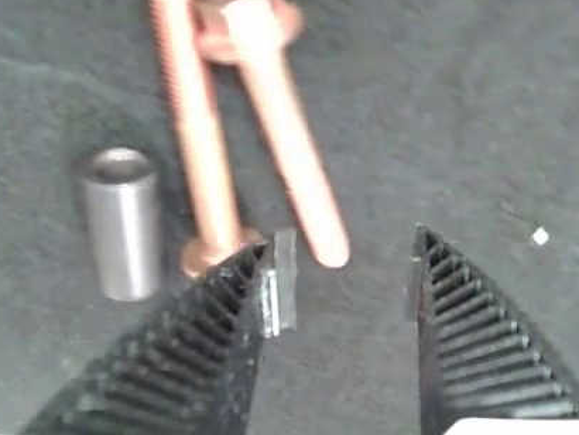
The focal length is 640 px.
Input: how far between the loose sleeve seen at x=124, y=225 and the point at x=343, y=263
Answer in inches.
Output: 2.1 inches
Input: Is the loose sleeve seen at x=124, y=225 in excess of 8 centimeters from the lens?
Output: yes
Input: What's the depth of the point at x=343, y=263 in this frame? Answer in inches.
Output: 6.4 inches
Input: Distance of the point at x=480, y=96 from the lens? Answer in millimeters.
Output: 135 millimeters
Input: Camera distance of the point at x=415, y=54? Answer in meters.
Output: 0.131 meters
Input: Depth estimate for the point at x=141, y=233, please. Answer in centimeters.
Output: 16.2 centimeters
